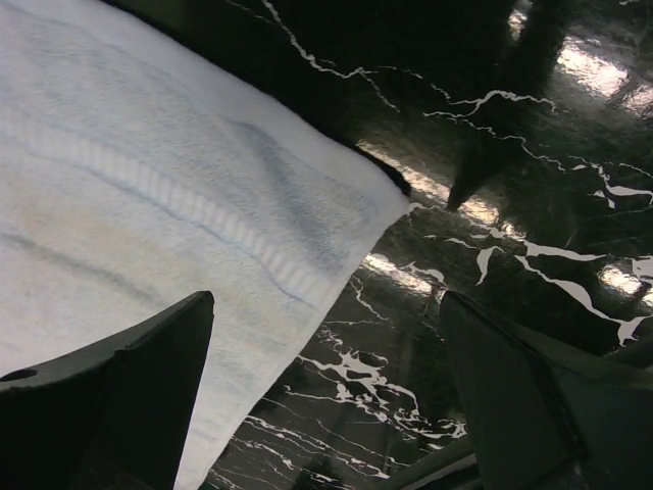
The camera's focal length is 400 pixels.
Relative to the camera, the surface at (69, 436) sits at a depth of 6.8 centimeters.
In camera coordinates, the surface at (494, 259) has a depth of 17.4 centimeters.
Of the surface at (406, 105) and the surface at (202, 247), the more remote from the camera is the surface at (202, 247).
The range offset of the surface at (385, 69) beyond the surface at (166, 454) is 2.8 centimeters.
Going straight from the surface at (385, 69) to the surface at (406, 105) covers 1.4 centimeters.
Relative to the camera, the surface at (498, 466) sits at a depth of 10.0 centimeters.
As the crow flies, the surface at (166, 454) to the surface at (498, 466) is 8.7 centimeters.
